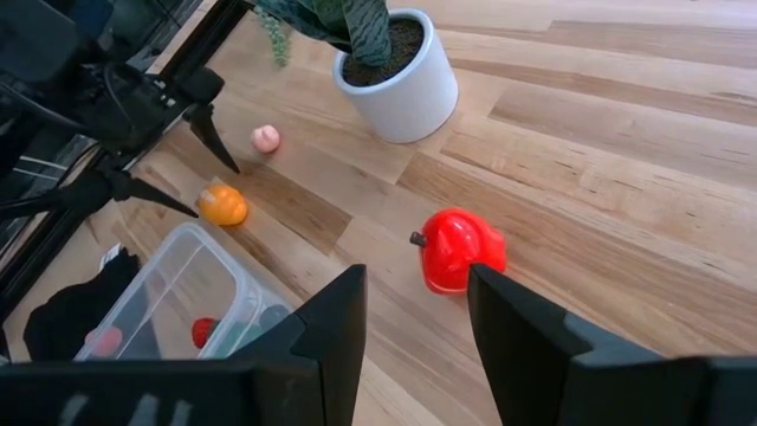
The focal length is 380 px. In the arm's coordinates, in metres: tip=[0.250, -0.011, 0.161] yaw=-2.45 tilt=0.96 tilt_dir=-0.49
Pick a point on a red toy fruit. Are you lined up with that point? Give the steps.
Red toy fruit: pixel (458, 240)
Spot straight below the gripper: (531, 358)
Error right in the picture ≈ -0.025 m
Error up in the picture ≈ 0.066 m
Picture right, in the arm's axes = (cos(yaw), sin(yaw)) = (cos(-2.45), sin(-2.45)) = (-0.770, -0.638)
Picture up, in the arm's axes = (-sin(yaw), cos(yaw)) = (0.638, -0.770)
Move = error right · picture right + error up · picture up = -0.025 · (-0.770, -0.638) + 0.066 · (0.638, -0.770) = (0.061, -0.035) m
Target = tip + move = (0.250, -0.011) + (0.061, -0.035) = (0.311, -0.046) m
Distance to move = √(0.061² + (-0.035)²) = 0.070 m
Lined up (within 0.02 m)? 0.070 ≥ 0.02, so no
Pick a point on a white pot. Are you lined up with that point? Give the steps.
White pot: pixel (406, 105)
Spot straight below the gripper: (531, 358)
Error right in the picture ≈ -0.059 m
Error up in the picture ≈ 0.198 m
Picture right, in the arm's axes = (cos(yaw), sin(yaw)) = (cos(-2.45), sin(-2.45)) = (-0.770, -0.638)
Picture up, in the arm's axes = (-sin(yaw), cos(yaw)) = (0.638, -0.770)
Move = error right · picture right + error up · picture up = -0.059 · (-0.770, -0.638) + 0.198 · (0.638, -0.770) = (0.172, -0.115) m
Target = tip + move = (0.250, -0.011) + (0.172, -0.115) = (0.422, -0.126) m
Distance to move = √(0.172² + (-0.115)²) = 0.207 m
Lined up (within 0.02 m)? 0.207 ≥ 0.02, so no
